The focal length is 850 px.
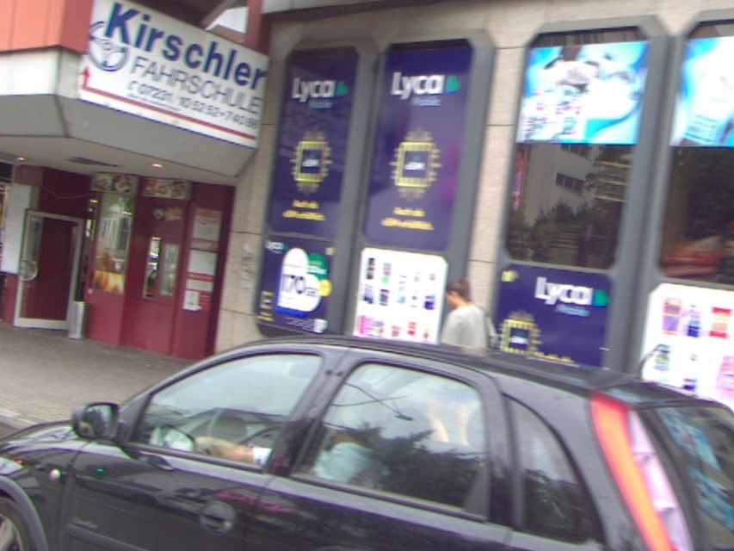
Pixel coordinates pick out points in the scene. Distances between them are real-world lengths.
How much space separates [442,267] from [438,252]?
6.5 inches

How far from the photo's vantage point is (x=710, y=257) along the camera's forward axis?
7638mm

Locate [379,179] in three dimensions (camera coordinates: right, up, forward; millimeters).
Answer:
(187, 1134, 10676)

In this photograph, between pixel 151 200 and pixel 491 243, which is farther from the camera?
pixel 151 200

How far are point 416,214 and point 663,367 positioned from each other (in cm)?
361

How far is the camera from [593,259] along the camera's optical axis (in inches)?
337

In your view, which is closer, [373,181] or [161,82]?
[373,181]

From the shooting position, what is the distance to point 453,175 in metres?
9.87

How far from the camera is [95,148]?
12.0 metres

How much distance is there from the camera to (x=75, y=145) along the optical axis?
11909 millimetres

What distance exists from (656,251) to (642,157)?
927 mm

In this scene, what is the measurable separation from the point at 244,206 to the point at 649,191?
21.2ft

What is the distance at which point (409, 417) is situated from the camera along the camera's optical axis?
2981mm

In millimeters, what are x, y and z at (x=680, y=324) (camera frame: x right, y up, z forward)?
(2970, -432, 7701)

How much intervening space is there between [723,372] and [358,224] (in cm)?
516

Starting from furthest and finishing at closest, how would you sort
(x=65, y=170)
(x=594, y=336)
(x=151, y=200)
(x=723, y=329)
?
1. (x=65, y=170)
2. (x=151, y=200)
3. (x=594, y=336)
4. (x=723, y=329)

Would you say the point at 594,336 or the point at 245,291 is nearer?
the point at 594,336

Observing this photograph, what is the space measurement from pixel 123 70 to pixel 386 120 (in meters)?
3.17

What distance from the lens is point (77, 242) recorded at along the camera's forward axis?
1752 centimetres

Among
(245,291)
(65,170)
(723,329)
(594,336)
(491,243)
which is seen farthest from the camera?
(65,170)

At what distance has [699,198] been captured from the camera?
28.3ft

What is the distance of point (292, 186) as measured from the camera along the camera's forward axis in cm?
1187

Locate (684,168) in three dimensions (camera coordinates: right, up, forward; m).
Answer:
(3.17, 1.05, 8.18)
